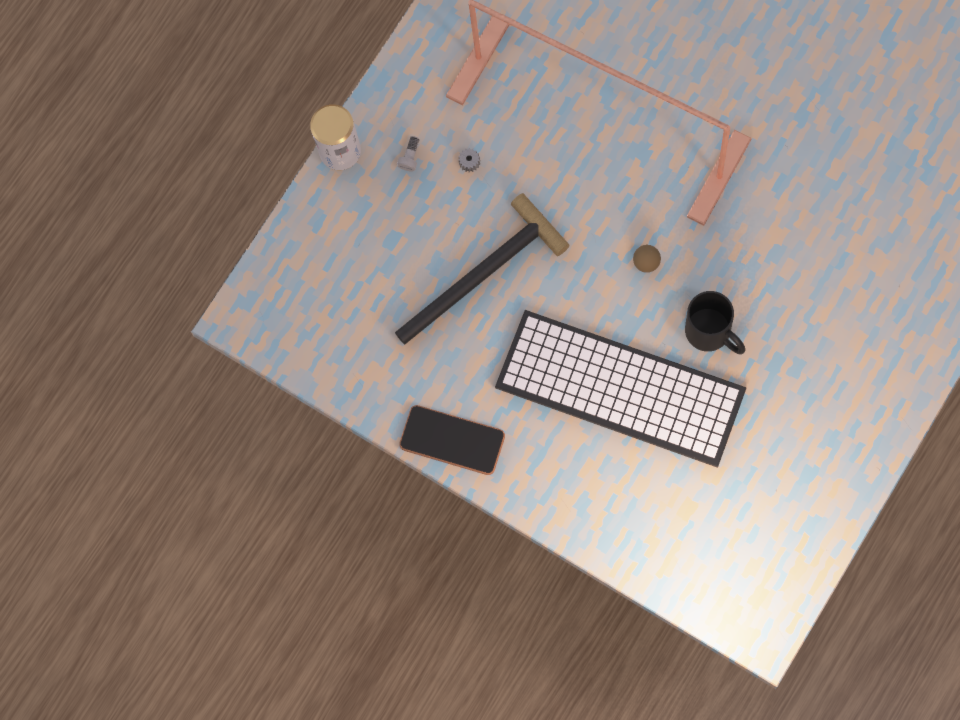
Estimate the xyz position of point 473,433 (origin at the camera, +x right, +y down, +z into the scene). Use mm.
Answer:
(-10, 111, 3383)

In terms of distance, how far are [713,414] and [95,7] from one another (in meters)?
1.776

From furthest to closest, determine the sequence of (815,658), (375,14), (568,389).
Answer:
1. (375,14)
2. (815,658)
3. (568,389)

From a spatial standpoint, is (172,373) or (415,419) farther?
(172,373)

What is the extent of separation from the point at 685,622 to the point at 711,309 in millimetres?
482

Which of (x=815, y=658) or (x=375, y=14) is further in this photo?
(x=375, y=14)

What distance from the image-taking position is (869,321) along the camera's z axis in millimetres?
3405

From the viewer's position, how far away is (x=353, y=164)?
11.497 ft

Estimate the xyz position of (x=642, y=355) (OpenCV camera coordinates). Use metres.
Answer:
(0.247, -0.007, 3.395)

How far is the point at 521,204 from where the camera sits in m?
3.454

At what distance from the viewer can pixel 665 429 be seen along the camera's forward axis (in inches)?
132.31

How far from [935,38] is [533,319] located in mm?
782

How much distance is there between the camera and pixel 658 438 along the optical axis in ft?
11.026

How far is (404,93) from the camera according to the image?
139.31 inches

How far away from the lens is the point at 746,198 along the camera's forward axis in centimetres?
346.5

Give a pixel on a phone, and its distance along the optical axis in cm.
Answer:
(452, 440), 338.2 cm

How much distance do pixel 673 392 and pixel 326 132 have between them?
658 mm

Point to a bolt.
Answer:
[409,155]

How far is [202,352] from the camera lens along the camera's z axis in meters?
4.292
